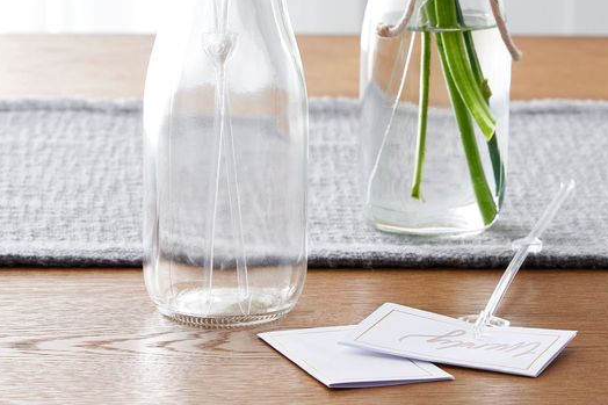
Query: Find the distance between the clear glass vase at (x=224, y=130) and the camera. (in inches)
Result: 26.5 in
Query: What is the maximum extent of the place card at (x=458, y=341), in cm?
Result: 6.9 cm
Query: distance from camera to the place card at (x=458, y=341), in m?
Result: 0.661 m
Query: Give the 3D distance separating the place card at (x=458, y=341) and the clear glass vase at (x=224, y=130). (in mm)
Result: 107 mm
